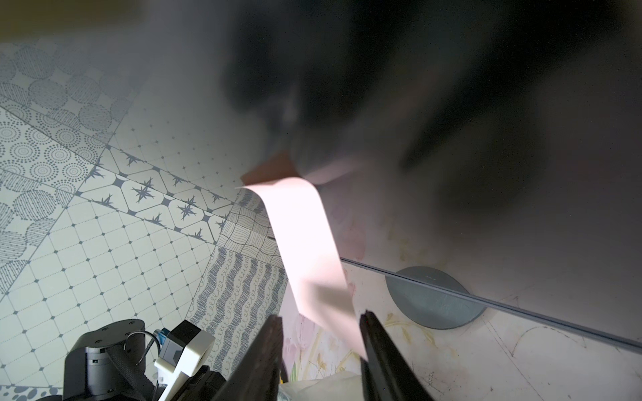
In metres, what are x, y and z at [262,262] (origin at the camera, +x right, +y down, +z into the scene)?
(-0.185, 0.209, 0.760)

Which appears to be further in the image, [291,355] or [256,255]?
[256,255]

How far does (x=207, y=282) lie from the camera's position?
65.6cm

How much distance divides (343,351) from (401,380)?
0.503m

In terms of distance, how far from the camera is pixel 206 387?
0.286m

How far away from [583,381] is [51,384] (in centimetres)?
88.0

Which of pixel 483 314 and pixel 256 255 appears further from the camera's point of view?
pixel 256 255

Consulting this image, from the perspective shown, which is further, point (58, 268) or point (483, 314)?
point (58, 268)

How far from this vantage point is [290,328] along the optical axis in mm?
653

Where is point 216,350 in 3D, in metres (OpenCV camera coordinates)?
(-0.292, 0.414, 0.649)

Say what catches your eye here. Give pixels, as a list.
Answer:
- pink note (305,243)

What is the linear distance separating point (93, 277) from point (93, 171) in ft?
0.762

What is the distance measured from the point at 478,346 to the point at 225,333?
24.97 inches

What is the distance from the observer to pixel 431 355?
1.184 feet

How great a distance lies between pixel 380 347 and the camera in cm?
7.3

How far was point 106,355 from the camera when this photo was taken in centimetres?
25.4

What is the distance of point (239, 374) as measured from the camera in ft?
0.206

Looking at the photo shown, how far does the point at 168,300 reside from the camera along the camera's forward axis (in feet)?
1.951
